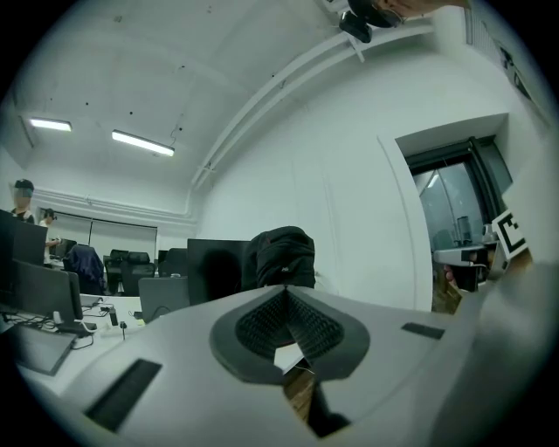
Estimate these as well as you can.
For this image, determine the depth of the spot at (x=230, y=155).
~2.39 m

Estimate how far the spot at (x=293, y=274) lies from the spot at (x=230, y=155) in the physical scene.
~2.70 m

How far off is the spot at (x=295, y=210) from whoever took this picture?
~1.18 m

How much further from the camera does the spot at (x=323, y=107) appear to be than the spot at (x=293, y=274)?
~0.65 m

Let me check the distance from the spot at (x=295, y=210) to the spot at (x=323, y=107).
~1.16 m

